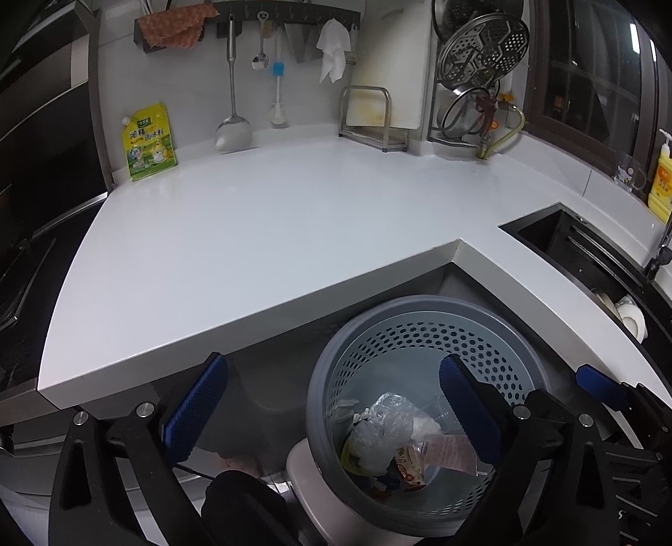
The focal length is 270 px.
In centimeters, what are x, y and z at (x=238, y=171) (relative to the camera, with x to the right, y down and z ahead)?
(-19.0, -19.9, 46.6)

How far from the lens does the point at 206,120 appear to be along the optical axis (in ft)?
1.765

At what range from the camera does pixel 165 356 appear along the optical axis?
167 millimetres

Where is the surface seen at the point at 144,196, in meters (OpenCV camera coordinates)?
(-0.365, -0.149, 0.393)

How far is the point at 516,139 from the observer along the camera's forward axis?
2.017 ft

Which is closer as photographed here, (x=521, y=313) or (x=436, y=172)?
(x=521, y=313)

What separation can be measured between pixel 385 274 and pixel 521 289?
0.157 meters

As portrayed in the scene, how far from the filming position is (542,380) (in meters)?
0.213

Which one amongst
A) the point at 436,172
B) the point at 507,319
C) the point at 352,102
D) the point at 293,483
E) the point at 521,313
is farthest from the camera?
the point at 352,102

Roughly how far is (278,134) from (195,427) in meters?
0.750

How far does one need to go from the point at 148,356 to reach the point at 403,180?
0.455 metres

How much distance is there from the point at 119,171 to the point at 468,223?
0.769m

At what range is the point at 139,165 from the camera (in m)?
0.473

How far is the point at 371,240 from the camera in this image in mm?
280

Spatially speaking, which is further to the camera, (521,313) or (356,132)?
(356,132)

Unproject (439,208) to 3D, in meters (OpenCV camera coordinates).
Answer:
(0.152, -0.096, 0.362)

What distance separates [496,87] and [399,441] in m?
0.952

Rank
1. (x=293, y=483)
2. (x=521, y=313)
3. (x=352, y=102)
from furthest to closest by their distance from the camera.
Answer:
(x=352, y=102)
(x=293, y=483)
(x=521, y=313)

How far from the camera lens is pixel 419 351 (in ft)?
1.170

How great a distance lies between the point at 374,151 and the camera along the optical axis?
0.617 metres

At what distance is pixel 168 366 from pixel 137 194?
426 mm

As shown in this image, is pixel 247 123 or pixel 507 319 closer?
pixel 507 319

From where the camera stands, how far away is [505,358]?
0.274 m
